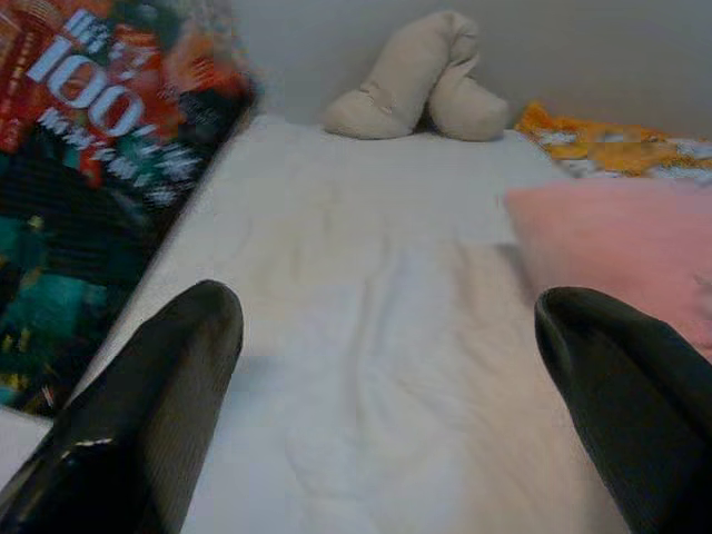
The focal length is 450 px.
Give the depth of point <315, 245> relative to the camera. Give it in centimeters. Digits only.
59.1
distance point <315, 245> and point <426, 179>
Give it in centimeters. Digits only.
34.8
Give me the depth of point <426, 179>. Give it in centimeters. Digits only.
85.1
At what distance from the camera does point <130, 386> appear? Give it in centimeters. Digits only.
6.3
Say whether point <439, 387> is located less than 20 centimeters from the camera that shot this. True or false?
False.
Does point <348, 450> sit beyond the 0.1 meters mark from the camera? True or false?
True.
